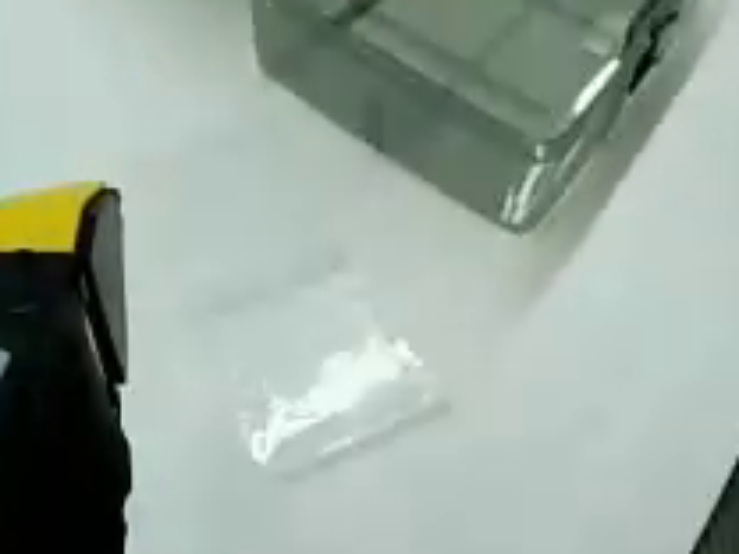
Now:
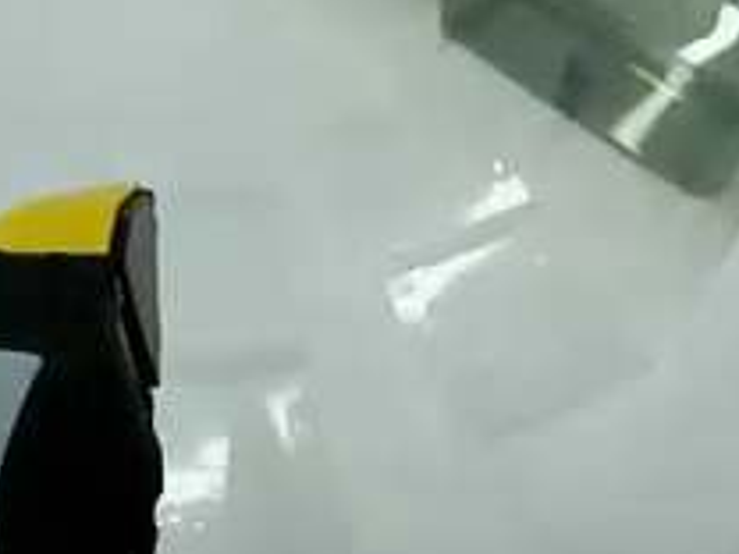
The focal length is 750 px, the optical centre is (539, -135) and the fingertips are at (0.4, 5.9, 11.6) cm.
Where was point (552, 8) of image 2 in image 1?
[374, 44]
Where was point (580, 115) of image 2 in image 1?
[392, 150]
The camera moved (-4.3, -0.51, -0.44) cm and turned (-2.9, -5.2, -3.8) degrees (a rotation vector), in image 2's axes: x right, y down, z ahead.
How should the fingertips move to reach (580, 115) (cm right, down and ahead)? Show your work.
Same point in image 1: (392, 150)
Lens distortion: too large to triangulate
Estimated depth ≈ 22.9 cm
Right of the camera ≈ 1.3 cm
Down from the camera ≈ 8.0 cm
Offset = (right, down, depth) - fingertips = (1.3, 8.0, 22.9) - (0.4, 5.9, 11.6) = (0.9, 2.1, 11.3) cm
Between the fingers? no
